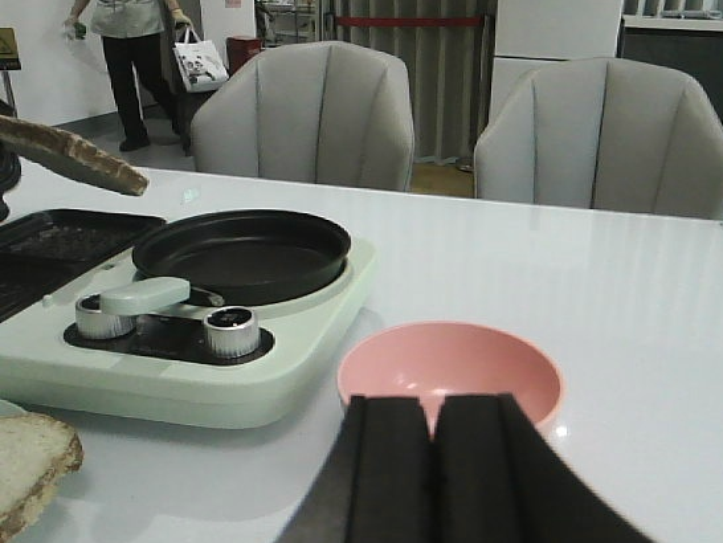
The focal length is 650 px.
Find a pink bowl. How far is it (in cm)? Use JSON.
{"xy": [431, 362], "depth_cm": 43.4}
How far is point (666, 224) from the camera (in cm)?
82.8
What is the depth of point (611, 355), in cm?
52.2
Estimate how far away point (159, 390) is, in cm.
37.6
